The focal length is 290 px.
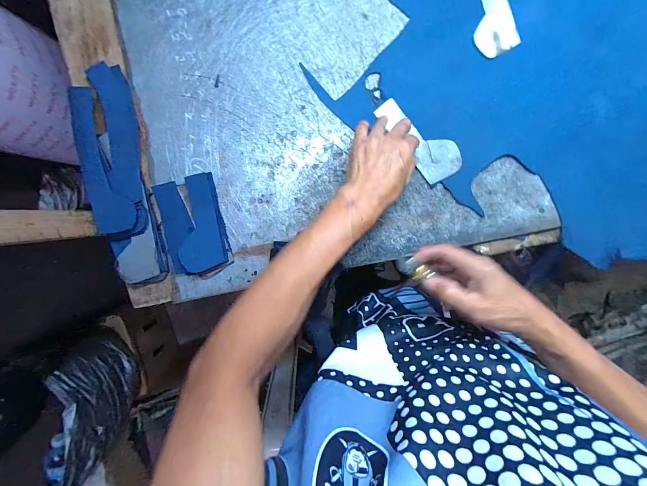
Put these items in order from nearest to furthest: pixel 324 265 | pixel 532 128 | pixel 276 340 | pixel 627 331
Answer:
pixel 276 340 → pixel 324 265 → pixel 532 128 → pixel 627 331

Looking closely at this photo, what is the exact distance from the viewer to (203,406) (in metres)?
0.222

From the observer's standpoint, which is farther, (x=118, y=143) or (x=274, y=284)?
(x=118, y=143)

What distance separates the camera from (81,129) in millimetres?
417

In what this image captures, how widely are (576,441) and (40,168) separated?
1.480 metres

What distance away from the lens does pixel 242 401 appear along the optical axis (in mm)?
230

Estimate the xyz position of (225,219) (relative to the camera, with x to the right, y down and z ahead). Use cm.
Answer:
(-15.0, -3.6, 44.3)

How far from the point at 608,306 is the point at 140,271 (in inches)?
74.81

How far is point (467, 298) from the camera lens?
31.1cm

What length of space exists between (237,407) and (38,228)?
33.8 centimetres

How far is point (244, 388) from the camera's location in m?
0.239

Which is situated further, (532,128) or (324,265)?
(532,128)

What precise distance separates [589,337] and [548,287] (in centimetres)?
27.2

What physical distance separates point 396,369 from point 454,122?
1.140ft

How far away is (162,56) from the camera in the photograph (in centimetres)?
42.6

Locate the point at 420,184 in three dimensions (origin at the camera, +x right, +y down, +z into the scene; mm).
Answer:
(144, -86, 432)

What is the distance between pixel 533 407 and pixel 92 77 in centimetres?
67.3

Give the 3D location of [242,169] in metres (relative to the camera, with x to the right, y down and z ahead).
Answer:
(-0.122, -0.110, 0.438)

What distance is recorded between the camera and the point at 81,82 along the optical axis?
1.404 feet

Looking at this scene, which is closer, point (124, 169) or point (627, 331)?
point (124, 169)

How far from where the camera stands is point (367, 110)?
1.399 feet

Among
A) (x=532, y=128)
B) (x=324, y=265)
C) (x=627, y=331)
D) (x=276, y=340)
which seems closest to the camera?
(x=276, y=340)

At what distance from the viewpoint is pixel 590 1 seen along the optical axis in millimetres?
405
